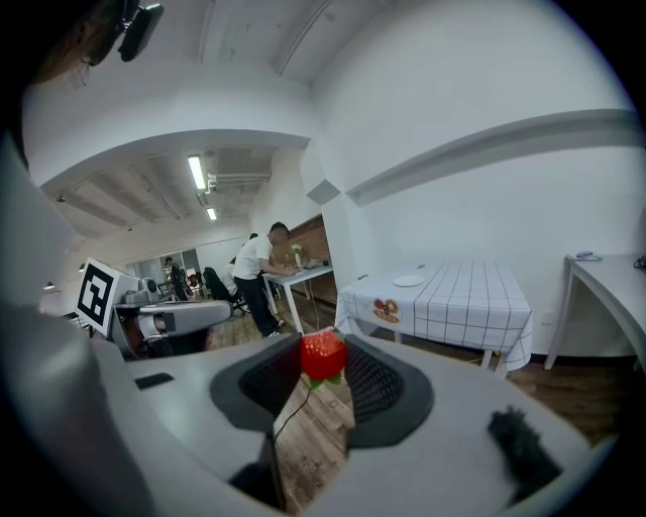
**Question:** Where in the image can you see the plate?
**Answer:** x=409, y=282

**Question:** which is deeper the spot at x=322, y=313 or the spot at x=294, y=272
**Answer:** That's the spot at x=322, y=313.

**Question:** Estimate the true distance between the spot at x=197, y=285 and the spot at x=455, y=340. I need it in cm.
**Answer:** approx 677 cm

**Question:** Does this frame include the small red strawberry?
**Answer:** yes

